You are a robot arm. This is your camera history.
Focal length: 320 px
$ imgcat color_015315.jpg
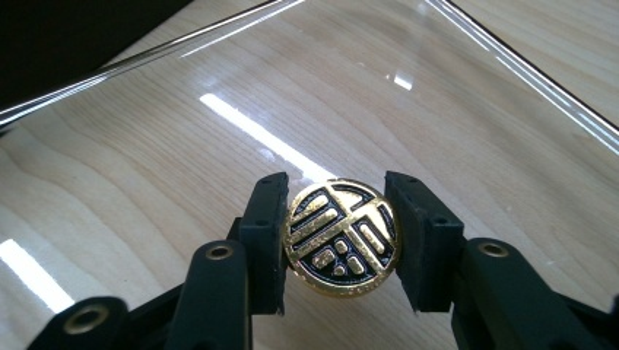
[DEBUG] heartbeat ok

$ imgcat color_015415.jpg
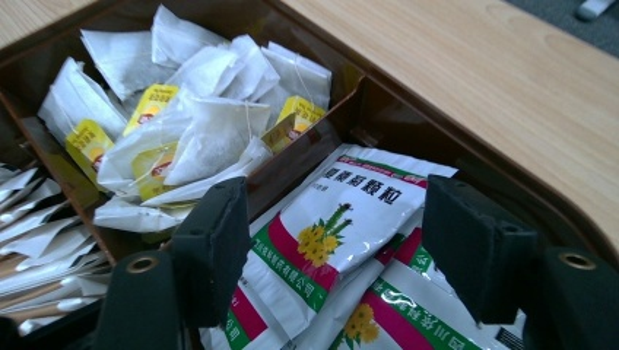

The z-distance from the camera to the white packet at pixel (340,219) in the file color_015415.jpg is 12.3 cm.
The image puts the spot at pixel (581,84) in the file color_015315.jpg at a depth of 17.8 cm.
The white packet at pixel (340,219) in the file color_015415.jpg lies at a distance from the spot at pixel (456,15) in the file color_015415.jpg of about 20.9 cm.
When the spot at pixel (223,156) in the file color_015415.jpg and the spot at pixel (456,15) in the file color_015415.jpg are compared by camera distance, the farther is the spot at pixel (456,15) in the file color_015415.jpg.
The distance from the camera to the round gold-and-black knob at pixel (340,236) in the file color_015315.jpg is 8.7 cm.
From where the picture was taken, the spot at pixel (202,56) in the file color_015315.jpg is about 17.6 cm away.
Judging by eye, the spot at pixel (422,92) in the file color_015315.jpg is 17.2 cm from the camera.
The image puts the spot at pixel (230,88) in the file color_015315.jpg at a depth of 16.8 cm.
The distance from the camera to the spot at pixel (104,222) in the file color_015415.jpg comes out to 12.0 cm.
